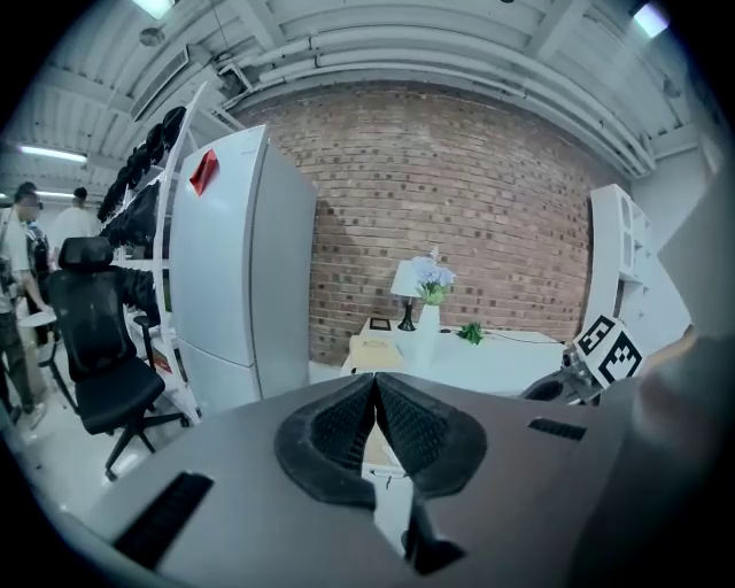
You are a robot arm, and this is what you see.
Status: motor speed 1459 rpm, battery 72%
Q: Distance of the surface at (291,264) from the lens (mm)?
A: 790
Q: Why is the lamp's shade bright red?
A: The lamp's shade isn't red; it's white.
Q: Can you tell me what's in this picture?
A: It's a wide fisheye view over a dark gripper into a room with a brick wall, a tall fridge, a white table with a lamp and flowers, a black office chair, and people off to the left.
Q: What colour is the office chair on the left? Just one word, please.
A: Black
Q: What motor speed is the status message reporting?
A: The motor speed is reported as 1459 rpm.
